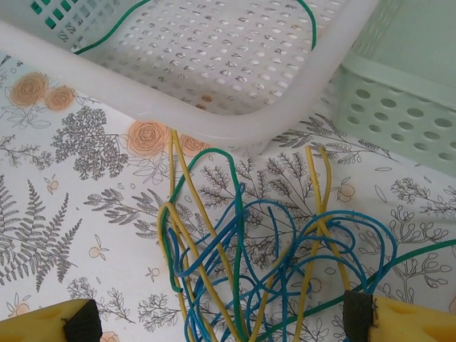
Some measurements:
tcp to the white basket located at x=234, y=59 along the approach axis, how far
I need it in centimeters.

The axial distance from the jaws to the white basket located at x=234, y=59 is 22.1 centimeters.

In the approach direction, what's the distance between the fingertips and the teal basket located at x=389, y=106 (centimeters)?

The approach depth from the fingertips to the teal basket located at x=389, y=106 is about 11.1 centimeters.

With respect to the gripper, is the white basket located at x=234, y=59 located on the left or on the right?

To reach the white basket located at x=234, y=59, the hand has to go right.

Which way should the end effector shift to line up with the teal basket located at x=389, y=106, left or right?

Measured against the claw, the teal basket located at x=389, y=106 lies right.

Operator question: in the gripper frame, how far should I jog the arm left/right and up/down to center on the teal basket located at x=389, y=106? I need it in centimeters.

Aligning the claw with the teal basket located at x=389, y=106 in the end effector's frame takes 9.7 centimeters right and 4.1 centimeters up.

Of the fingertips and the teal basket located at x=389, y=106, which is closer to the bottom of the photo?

The fingertips are closer to the bottom edge than the teal basket located at x=389, y=106.

